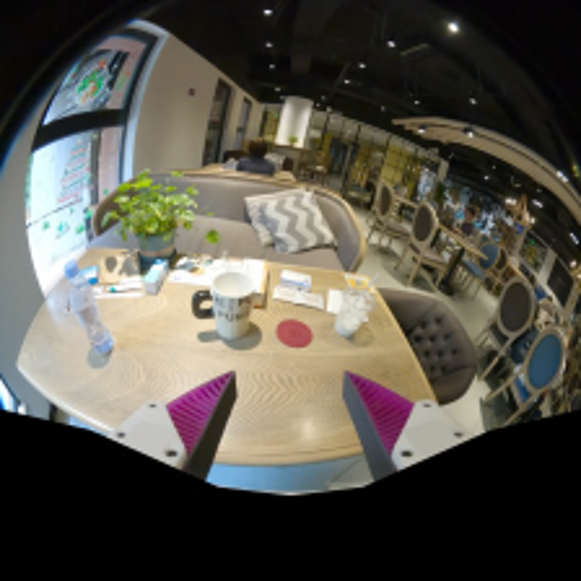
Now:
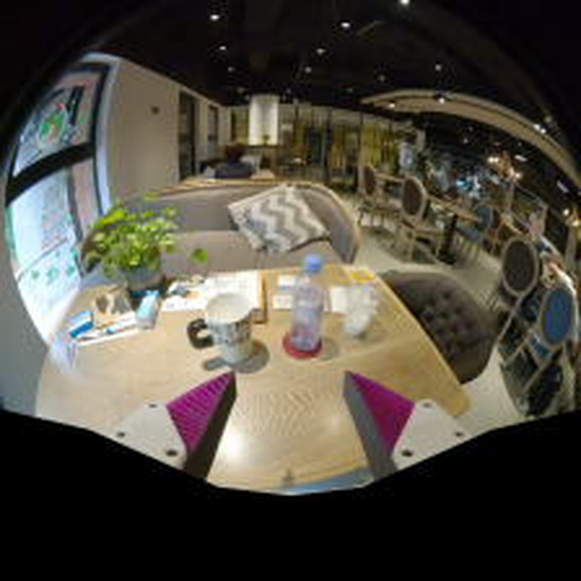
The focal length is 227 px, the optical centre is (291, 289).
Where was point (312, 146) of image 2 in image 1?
[336, 157]
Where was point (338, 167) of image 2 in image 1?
[357, 182]
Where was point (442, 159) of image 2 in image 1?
[460, 192]
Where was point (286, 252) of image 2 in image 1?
[293, 253]
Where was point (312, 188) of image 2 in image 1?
[329, 196]
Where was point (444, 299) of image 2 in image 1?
[436, 323]
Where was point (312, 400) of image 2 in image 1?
[295, 386]
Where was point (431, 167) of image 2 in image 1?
[449, 198]
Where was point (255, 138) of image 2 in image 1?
[282, 139]
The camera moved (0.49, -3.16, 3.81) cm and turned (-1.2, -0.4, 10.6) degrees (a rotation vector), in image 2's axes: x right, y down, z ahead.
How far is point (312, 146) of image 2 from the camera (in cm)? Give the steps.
Same point in image 1: (336, 157)
Lens distortion: too large to triangulate
Estimated depth ≈ 518.8 cm
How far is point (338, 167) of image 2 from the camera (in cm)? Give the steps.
Same point in image 1: (357, 182)
Lens distortion: too large to triangulate
Estimated depth ≈ 551.6 cm
